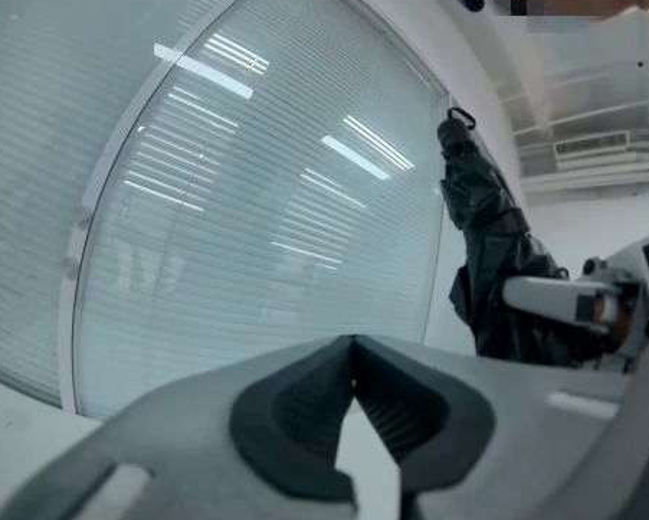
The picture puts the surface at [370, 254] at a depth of 93.4 cm.
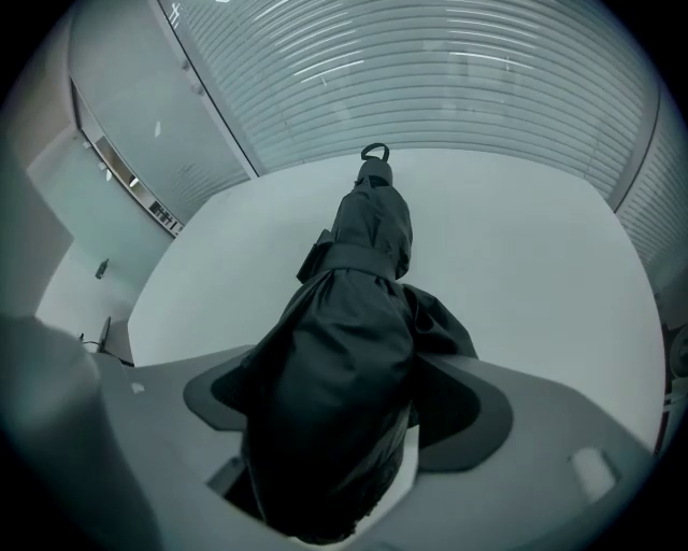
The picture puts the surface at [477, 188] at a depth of 25.8 cm.
